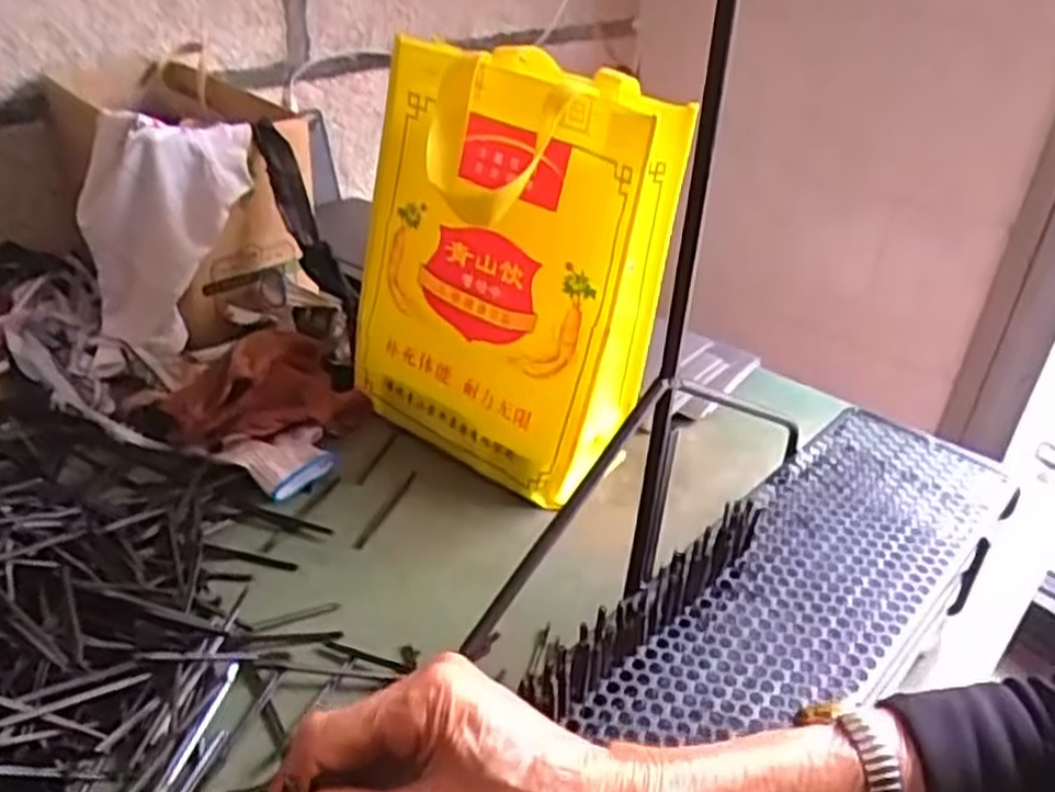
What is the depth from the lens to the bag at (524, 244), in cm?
77.1
